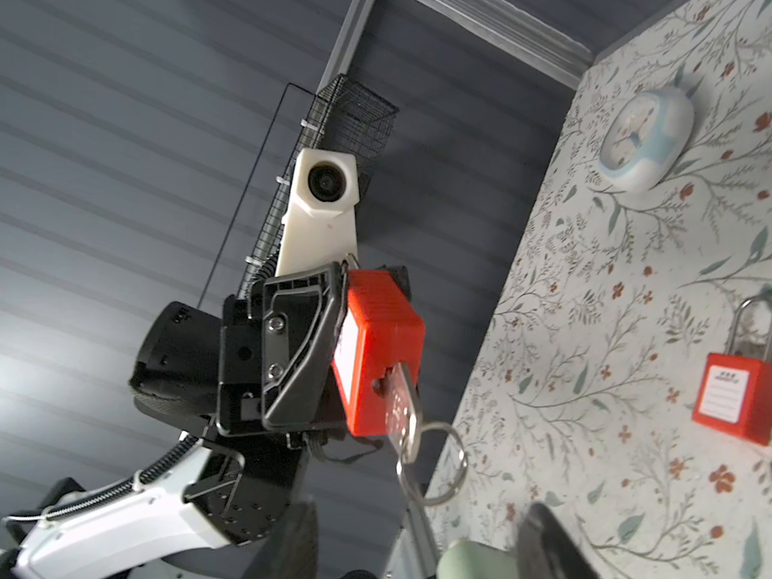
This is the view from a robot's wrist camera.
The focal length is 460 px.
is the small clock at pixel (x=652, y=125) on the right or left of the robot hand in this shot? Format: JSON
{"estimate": "right"}

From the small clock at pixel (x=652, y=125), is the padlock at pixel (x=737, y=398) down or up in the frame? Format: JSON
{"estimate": "down"}

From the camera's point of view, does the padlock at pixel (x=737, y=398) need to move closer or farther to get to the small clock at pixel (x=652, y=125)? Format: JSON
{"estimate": "farther"}

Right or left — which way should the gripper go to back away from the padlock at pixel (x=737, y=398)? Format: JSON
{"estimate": "left"}

